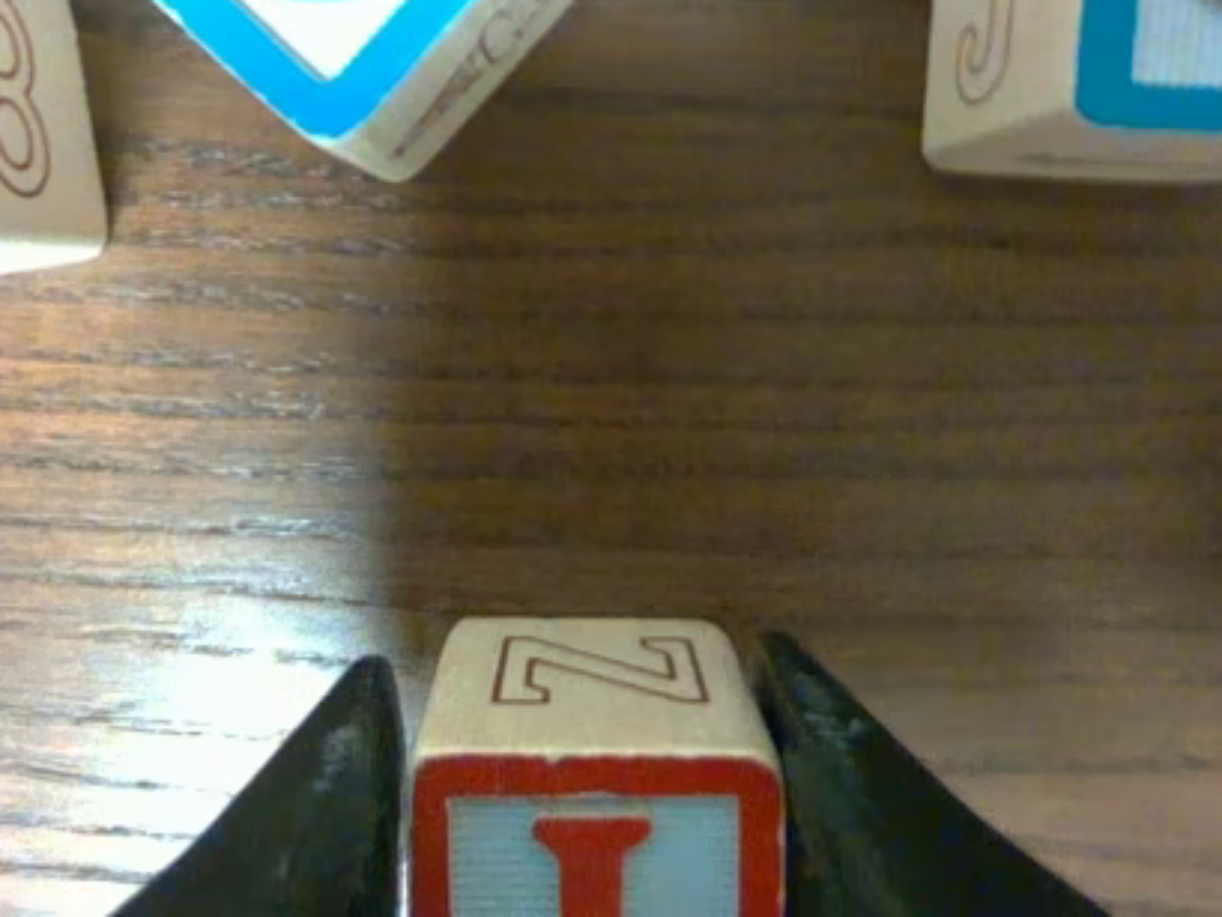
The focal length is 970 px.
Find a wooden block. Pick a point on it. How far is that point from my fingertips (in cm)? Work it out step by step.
Where the fingertips would meet: at (546, 730), depth ~ 9.5 cm
Wooden block: at (596, 757), depth ~ 7.6 cm
Ahead = object depth - fingertip depth = 7.6 - 9.5 = -1.9 cm
Right of the fingertips ~ 0.4 cm
Down from the fingertips ~ -0.5 cm
Total distance = sqrt(ahead**2 + right**2 + down**2) = sqrt((-1.9)**2 + 0.4**2 + (-0.5)**2) = 2.0 cm
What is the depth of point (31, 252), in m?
0.091
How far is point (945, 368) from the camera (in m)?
0.102
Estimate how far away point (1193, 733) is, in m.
0.105
